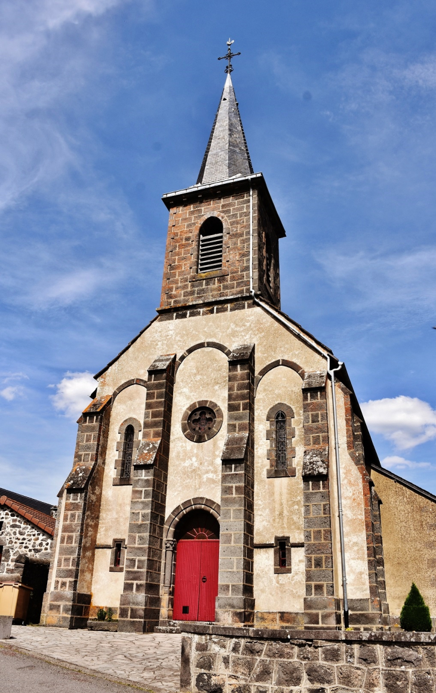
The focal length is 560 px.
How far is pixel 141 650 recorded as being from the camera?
957 centimetres

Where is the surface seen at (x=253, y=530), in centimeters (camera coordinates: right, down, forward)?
(83, 433, 1316)

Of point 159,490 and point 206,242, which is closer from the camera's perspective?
point 159,490

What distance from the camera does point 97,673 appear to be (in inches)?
287

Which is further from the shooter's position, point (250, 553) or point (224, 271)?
point (224, 271)

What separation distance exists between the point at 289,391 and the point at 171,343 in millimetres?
3963

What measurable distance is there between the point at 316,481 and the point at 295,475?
940 millimetres

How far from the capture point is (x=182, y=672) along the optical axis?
20.6 feet

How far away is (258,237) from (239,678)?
13.3 m

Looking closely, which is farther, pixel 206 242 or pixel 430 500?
pixel 206 242

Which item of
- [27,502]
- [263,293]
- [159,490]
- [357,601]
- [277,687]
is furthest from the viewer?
[27,502]

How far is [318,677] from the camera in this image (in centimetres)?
548

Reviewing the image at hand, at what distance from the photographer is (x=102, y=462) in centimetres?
1527

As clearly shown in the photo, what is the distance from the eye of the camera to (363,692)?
17.3 feet

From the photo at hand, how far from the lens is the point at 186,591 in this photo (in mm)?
13578

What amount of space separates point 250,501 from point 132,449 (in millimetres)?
3801

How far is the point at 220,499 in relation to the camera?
13.2 m

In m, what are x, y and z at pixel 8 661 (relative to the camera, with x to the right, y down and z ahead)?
(-2.91, 4.37, 7.79)

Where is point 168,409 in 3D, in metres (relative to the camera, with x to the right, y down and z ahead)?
(-1.33, 1.69, 15.13)

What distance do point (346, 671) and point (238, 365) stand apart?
31.3ft

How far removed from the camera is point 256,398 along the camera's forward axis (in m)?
14.5

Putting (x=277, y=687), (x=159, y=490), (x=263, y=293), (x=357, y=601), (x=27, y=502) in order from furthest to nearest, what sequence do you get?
1. (x=27, y=502)
2. (x=263, y=293)
3. (x=159, y=490)
4. (x=357, y=601)
5. (x=277, y=687)

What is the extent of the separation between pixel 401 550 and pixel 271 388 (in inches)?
225
